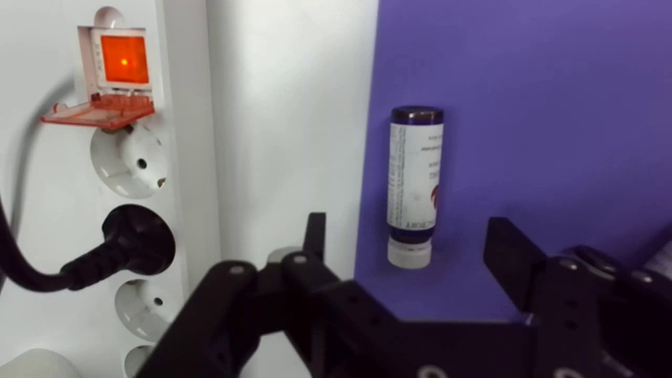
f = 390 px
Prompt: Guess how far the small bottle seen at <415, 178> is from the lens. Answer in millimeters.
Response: 186

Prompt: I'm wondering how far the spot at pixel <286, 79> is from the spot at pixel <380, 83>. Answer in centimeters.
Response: 4.9

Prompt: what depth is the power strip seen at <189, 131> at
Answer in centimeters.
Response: 18.8

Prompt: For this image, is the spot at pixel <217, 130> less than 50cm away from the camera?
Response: yes

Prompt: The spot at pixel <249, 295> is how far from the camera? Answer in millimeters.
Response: 107

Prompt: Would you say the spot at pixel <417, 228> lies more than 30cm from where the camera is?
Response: no

